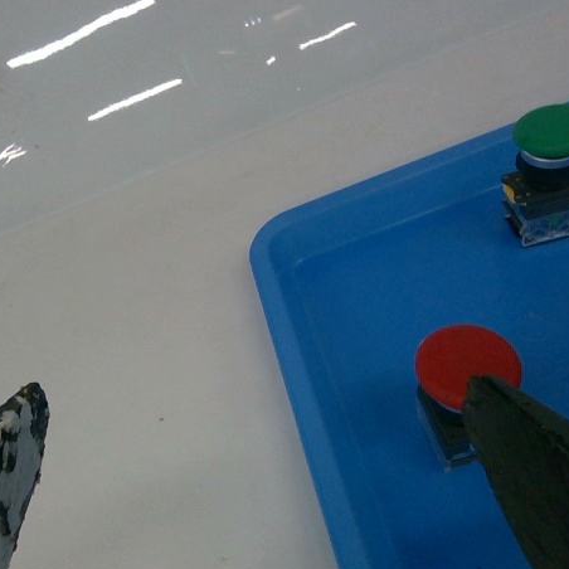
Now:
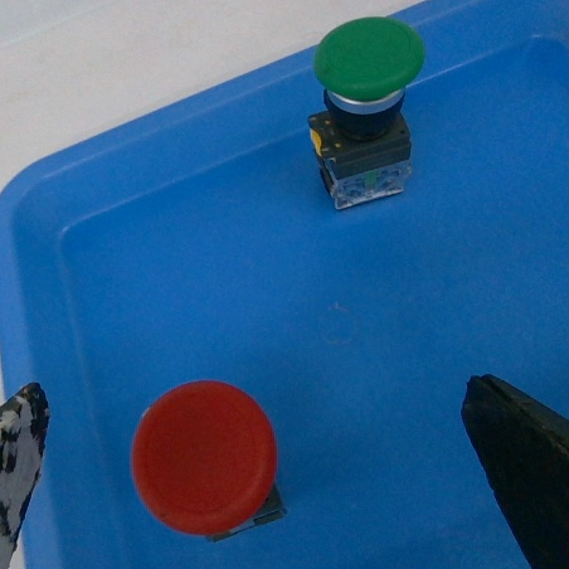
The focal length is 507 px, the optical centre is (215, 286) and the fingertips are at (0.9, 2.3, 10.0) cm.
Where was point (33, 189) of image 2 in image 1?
[280, 231]
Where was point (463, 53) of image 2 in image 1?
out of view
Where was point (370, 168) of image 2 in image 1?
[555, 211]
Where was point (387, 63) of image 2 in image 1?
out of view
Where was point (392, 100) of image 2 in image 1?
out of view
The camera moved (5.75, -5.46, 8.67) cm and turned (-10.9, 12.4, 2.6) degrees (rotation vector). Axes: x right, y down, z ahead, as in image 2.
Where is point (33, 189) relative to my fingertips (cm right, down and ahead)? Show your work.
In image 1: (280, 231)
Lens distortion: small
Without the rotation = (280, 231) rotated by (10.9, -12.4, -2.6) degrees = (165, 130)
Parallax in x = 165 − 33 = 132 px
Pixels from centre = 165 − 215 = -50 px
Depth = (focal length × move right − pixels from centre × move ahead) / parallax = (507 × 5.75 − (-50) × 8.67) / 132 = (2915.25 − (-433.5)) / 132 = 3348.75 / 132 = 25.4 cm
Right of the camera = (x − centre x) × depth / focal length = (33 − 215) × 25.4 / 507 = -9.1 cm
Down from the camera = (y − centre y) × depth / focal length = (189 − 286) × 25.4 / 507 = -4.9 cm
Offset = (right, down, depth) − fingertips = (-9.1, -4.9, 25.4) − (0.9, 2.3, 10.0) = (-10.0, -7.2, 15.4) cm
Between the fingers? no
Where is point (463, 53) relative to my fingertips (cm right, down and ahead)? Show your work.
In image 1: out of view, so can't triangulate
Depth ≈ 25.7 cm
Right of the camera ≈ 12.7 cm
Down from the camera ≈ -12.0 cm
Offset = (right, down, depth) − fingertips = (12.7, -12.0, 25.7) − (0.9, 2.3, 10.0) = (11.8, -14.3, 15.7) cm
Between the fingers? no
